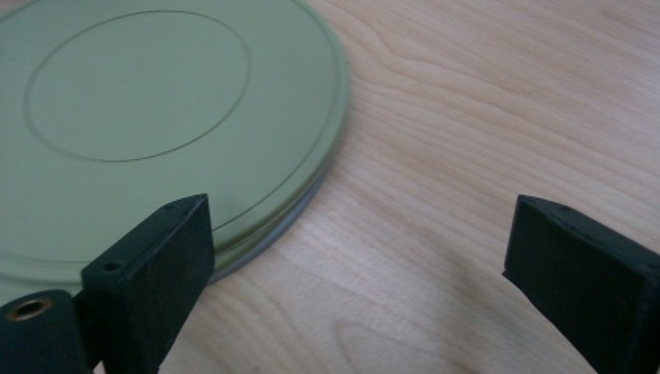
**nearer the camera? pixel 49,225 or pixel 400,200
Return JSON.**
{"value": "pixel 49,225"}

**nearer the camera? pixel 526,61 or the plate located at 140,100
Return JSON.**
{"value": "plate located at 140,100"}

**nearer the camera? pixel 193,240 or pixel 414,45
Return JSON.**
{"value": "pixel 193,240"}

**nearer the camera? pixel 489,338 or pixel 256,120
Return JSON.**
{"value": "pixel 489,338"}

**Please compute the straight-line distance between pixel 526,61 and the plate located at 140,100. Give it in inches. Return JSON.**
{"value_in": 7.0}

